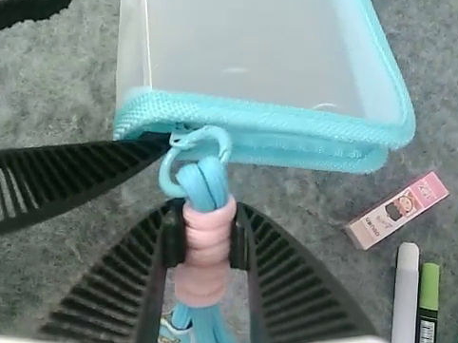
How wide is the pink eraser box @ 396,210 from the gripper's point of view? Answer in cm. 1.6 centimetres.
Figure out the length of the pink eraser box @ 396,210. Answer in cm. 6.1 centimetres.
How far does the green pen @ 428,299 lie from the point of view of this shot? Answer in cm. 24.5 centimetres.
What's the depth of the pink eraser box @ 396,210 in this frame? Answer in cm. 24.2 centimetres.
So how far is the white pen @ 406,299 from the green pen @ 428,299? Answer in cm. 1.4 centimetres.
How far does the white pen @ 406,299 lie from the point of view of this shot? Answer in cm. 24.1 centimetres.
